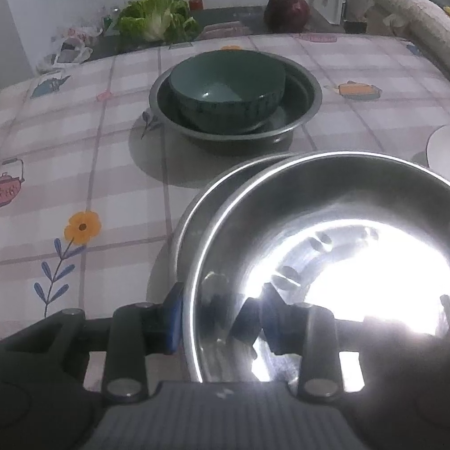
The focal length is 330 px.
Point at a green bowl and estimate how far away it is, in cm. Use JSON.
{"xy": [228, 92], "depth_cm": 35.6}
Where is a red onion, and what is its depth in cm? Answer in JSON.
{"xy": [285, 11], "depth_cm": 56.8}
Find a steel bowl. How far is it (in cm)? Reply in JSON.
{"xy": [360, 235], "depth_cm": 19.5}
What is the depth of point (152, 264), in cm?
24.8
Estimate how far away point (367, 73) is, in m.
0.416
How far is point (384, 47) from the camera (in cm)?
48.2
